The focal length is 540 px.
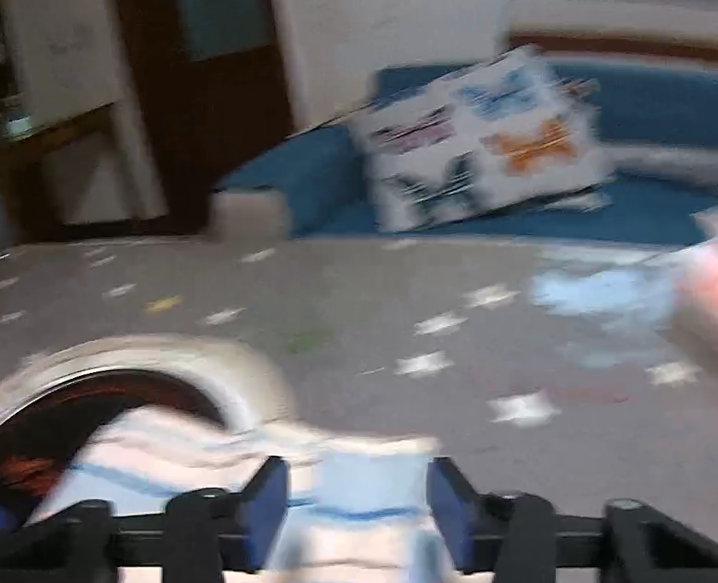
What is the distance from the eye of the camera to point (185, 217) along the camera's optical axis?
102.41 inches

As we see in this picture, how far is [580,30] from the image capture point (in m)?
1.833

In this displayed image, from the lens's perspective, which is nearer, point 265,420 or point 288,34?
point 265,420

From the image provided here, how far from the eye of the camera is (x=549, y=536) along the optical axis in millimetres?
75

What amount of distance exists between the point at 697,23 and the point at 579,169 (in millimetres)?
1178

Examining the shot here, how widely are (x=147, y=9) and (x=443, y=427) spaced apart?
8.363 ft

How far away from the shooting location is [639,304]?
13.81 inches

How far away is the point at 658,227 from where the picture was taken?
1.208 m

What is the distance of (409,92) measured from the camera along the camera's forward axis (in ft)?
5.053

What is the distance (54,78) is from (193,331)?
8.858 feet

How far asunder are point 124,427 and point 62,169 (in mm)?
2898

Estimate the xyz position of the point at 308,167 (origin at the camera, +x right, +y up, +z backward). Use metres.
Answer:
(-0.131, 0.323, -1.377)

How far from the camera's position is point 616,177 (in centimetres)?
150.9

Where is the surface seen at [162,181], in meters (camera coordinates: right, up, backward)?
(-0.944, 0.545, -2.461)

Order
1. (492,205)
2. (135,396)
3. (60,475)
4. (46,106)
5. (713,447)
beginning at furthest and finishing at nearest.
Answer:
(46,106) > (492,205) > (135,396) > (60,475) > (713,447)

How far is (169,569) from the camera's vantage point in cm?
6.5

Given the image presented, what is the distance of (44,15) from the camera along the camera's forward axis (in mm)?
2187

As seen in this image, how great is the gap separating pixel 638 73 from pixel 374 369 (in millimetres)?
1538

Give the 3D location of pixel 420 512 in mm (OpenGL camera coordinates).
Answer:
(24, -85, -196)

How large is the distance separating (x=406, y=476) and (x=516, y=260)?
0.266 m

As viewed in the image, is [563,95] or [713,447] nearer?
[713,447]

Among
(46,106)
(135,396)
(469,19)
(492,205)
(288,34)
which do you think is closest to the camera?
(135,396)

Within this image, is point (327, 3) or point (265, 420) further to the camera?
point (327, 3)
